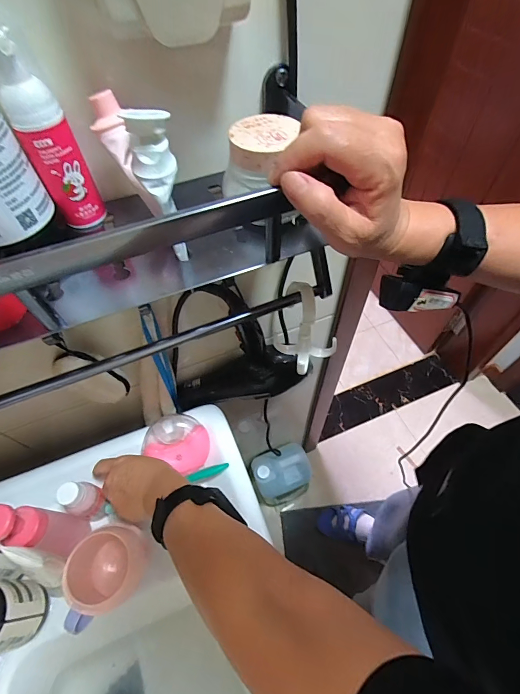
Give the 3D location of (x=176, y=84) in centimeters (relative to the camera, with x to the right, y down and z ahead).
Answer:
(-6.7, -20.9, 28.0)

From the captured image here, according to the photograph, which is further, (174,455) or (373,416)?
(373,416)

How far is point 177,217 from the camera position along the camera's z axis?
0.212 m

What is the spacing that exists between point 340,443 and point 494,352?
0.751 m

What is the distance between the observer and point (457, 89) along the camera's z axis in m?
1.019

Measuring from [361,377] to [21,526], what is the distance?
54.08 inches

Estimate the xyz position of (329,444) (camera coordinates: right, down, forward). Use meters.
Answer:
(0.277, 0.388, 1.397)

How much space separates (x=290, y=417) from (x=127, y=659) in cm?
73.9

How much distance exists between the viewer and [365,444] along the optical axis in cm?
140.2

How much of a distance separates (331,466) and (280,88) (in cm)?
127.7

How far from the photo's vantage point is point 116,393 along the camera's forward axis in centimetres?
48.8

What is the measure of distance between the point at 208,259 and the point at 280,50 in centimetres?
18.5

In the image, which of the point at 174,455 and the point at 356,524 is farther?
the point at 356,524

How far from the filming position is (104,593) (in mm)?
469

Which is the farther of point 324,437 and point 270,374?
point 324,437

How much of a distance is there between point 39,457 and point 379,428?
3.918 ft

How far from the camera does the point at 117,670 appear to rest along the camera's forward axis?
51.5 centimetres

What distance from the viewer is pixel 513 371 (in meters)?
1.458

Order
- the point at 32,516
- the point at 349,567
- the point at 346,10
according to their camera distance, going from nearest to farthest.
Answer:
1. the point at 346,10
2. the point at 32,516
3. the point at 349,567

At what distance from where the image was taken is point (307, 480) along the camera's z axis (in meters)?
1.124

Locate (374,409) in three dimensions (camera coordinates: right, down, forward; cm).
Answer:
(48.1, 26.3, 147.1)

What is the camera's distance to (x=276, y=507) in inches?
49.94

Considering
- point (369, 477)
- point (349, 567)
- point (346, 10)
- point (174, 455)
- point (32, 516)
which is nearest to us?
point (346, 10)
